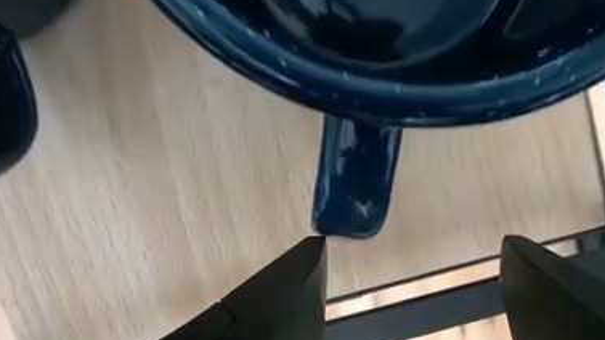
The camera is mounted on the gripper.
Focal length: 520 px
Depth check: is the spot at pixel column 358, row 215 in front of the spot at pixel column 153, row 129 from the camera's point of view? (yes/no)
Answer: yes
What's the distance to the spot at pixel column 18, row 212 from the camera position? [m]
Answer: 0.181 meters
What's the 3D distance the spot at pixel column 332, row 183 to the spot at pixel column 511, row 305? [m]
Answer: 0.042 meters
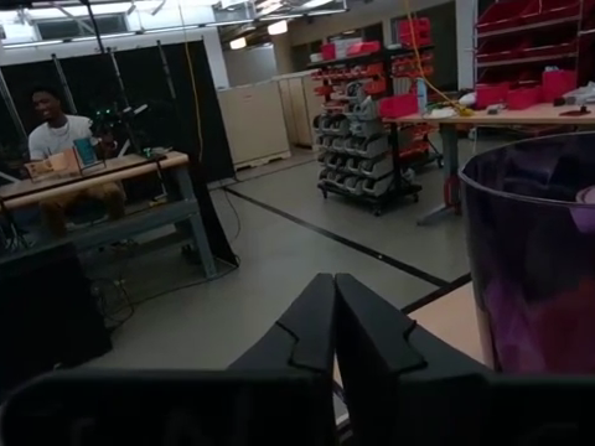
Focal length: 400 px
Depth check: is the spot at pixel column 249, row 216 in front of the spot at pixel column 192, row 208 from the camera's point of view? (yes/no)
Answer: no
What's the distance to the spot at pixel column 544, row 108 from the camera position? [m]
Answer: 2.016 meters
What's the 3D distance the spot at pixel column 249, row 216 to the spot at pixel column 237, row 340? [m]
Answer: 1.743 meters
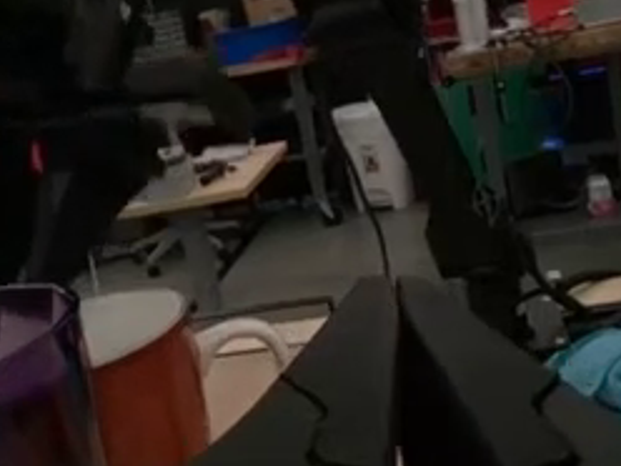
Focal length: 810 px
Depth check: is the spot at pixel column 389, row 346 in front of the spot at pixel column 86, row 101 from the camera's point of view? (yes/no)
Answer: yes
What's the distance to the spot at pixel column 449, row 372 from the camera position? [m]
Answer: 0.079 meters
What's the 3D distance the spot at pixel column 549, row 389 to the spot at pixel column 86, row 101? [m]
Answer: 0.304 meters
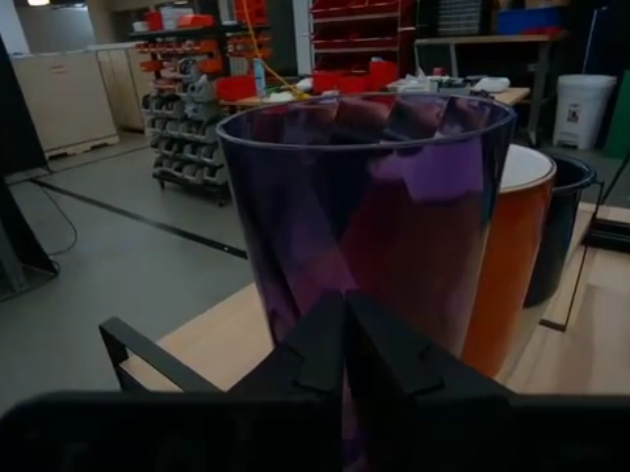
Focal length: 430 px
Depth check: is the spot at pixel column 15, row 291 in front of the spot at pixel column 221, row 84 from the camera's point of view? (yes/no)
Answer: yes
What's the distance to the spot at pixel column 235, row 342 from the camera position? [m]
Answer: 0.432 meters
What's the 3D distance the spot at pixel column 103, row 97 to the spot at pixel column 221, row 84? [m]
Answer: 2.650 meters
